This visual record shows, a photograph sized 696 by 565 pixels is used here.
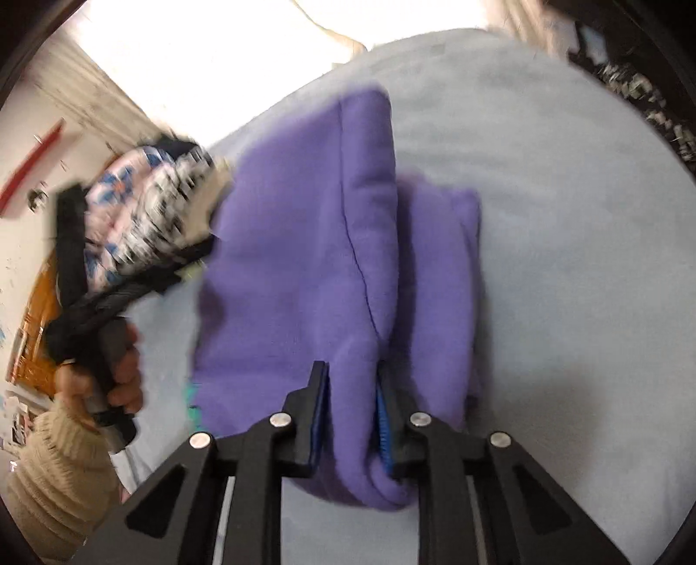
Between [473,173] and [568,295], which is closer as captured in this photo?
[568,295]

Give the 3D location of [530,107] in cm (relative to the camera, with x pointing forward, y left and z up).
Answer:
(23.2, -25.3, 26.7)

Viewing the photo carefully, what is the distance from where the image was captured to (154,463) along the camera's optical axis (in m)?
0.30

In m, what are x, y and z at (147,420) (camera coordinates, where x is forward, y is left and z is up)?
(0.365, 0.389, -0.235)

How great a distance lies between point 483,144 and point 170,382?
1.937 feet

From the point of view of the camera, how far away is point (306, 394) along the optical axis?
9.5cm

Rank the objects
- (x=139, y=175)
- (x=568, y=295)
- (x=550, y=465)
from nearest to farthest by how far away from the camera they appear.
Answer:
(x=550, y=465), (x=568, y=295), (x=139, y=175)

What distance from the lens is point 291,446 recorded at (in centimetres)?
7.1

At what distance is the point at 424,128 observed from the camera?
1.049 feet

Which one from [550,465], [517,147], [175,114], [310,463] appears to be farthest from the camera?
[175,114]

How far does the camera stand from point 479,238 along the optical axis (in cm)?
21.1

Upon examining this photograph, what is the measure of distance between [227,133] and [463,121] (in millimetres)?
1233

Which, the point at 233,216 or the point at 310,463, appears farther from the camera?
the point at 233,216

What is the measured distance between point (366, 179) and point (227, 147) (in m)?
1.07

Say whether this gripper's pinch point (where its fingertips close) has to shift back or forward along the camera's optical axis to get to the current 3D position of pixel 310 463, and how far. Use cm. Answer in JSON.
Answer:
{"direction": "back", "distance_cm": 6.4}

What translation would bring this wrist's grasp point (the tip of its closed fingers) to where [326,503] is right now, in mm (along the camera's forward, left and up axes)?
(42, 20, -132)

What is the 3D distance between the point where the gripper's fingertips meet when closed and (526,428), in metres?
0.12

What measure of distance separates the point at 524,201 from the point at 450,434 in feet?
0.75

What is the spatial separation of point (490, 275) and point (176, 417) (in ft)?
1.49

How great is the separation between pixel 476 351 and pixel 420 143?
283 mm

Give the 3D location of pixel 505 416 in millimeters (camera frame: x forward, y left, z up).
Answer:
(142, -103, -78)

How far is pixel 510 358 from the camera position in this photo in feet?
0.52

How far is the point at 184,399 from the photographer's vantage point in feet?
1.08

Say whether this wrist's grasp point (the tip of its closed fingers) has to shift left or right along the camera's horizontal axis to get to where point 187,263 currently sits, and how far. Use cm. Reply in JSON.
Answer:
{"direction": "left", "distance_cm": 11.0}

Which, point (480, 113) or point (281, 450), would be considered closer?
point (281, 450)

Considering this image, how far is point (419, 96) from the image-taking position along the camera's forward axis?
366 mm

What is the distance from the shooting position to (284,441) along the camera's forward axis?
0.240 ft
